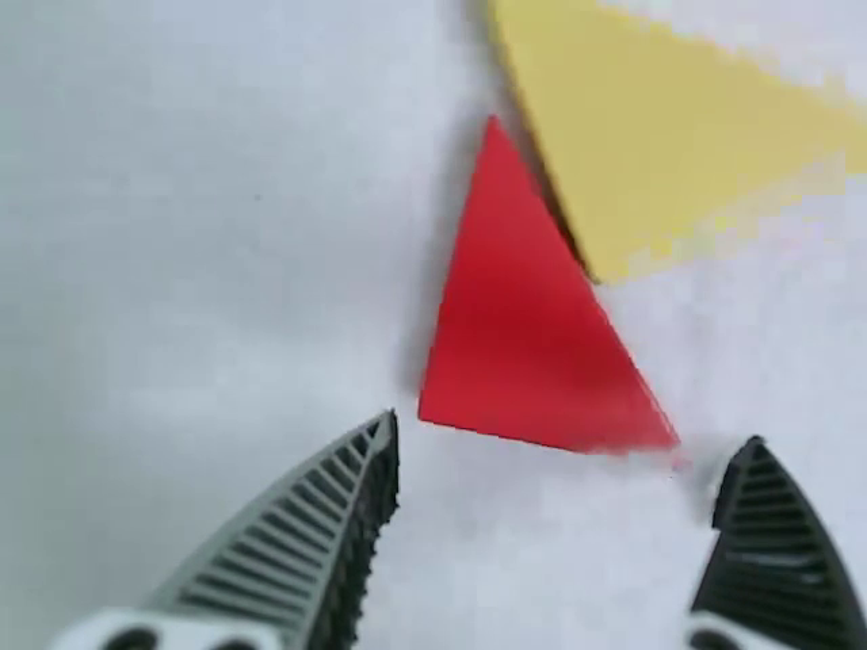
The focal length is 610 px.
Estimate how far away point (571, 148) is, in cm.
11.3
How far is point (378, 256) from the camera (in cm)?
12.8
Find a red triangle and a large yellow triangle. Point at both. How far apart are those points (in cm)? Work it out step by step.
Red triangle: at (561, 402), depth ≈ 12.4 cm
Large yellow triangle: at (660, 129), depth ≈ 11.2 cm
Difference in the image plane ≈ 5.3 cm
Depth difference = 12.4 − 11.2 = 1.2 cm
Total distance = √(difference in the image plane² + depth difference²) = √(5.3² + 1.2²) = 5.4 cm
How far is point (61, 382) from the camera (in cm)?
14.3
